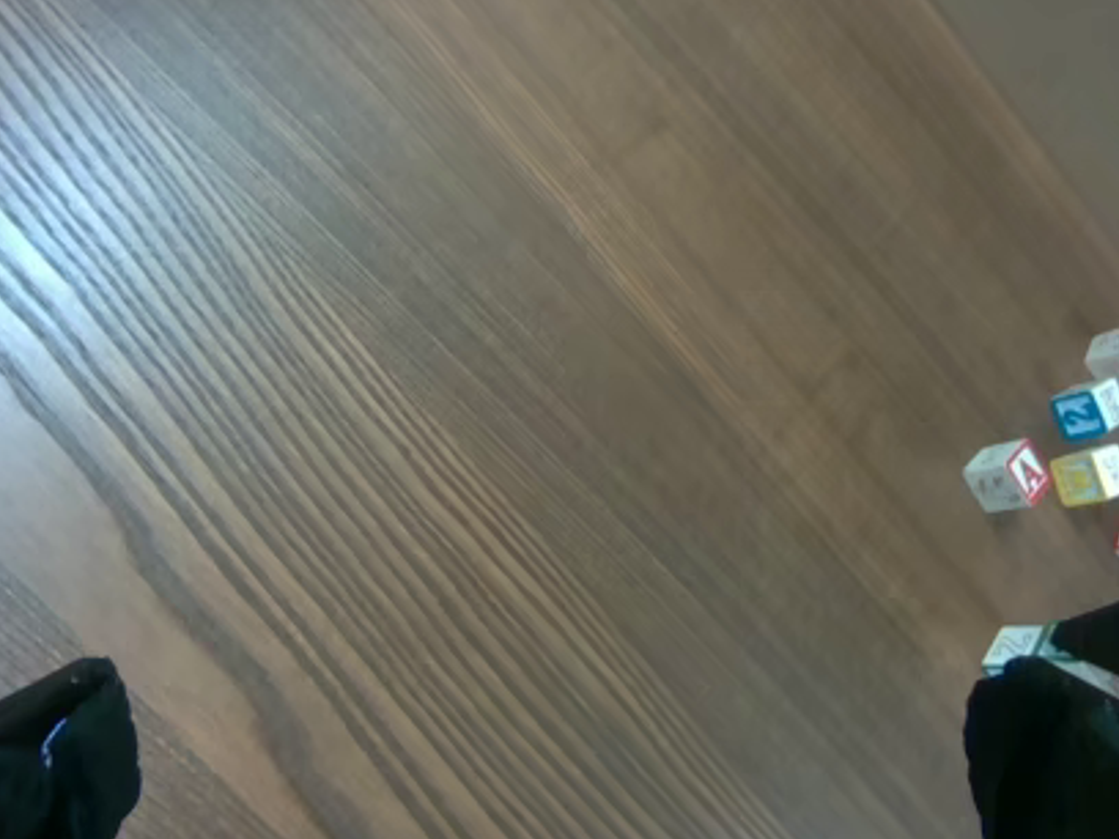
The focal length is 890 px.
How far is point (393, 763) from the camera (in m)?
0.336
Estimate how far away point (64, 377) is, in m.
0.318
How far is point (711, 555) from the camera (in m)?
0.426
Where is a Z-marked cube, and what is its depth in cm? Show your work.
Pixel: (1007, 470)
Opposite edges: (973, 494), (1039, 461)
Size in the image = √((1039 − 973)² + (494 − 461)²) = 74 px
Real size ≈ 4.0 cm
Distance = focal length × real size / size in the image = 890 × 4.0 / 74 = 48.1 cm
